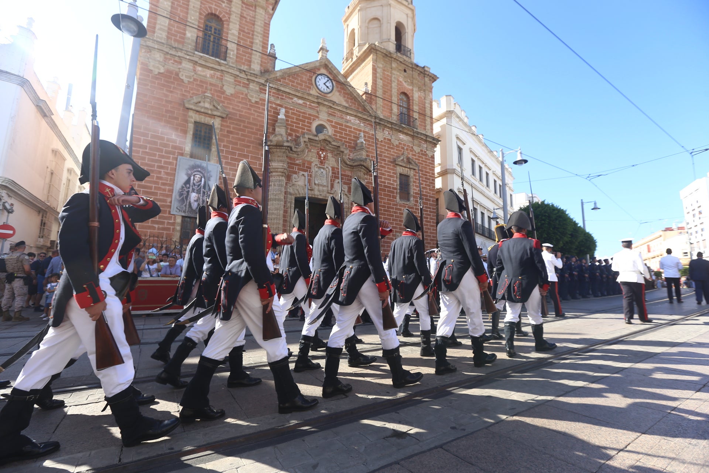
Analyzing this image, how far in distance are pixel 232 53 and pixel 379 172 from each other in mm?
9180

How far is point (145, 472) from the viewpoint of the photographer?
2.22 metres

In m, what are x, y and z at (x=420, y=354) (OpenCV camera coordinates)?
(1.02, 1.82, 5.27)

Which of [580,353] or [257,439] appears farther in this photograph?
[580,353]

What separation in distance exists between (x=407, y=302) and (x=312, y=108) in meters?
14.3

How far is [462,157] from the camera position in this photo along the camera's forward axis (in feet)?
90.3

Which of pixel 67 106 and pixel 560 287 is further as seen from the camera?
pixel 67 106

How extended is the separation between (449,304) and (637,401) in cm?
204

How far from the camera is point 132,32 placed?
23.5 feet

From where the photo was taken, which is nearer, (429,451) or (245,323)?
(429,451)

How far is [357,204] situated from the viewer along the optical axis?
4258mm

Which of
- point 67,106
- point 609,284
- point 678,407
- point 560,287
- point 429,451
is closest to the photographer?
point 429,451

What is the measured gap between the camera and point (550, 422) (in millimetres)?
2828

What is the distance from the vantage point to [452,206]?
190 inches

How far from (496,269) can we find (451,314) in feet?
9.34

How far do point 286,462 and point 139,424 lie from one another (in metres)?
1.13

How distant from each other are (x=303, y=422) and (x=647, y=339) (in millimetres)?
6606

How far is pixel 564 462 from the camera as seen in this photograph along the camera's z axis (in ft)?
7.37

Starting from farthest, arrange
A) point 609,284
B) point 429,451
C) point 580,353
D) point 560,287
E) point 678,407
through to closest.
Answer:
point 609,284
point 560,287
point 580,353
point 678,407
point 429,451

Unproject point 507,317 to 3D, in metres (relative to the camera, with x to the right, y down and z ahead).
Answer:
(2.31, 1.21, 5.14)

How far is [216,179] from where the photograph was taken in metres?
14.1

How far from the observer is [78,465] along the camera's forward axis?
225 centimetres

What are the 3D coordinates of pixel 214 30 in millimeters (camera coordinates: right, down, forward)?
(-6407, -9429, 15625)
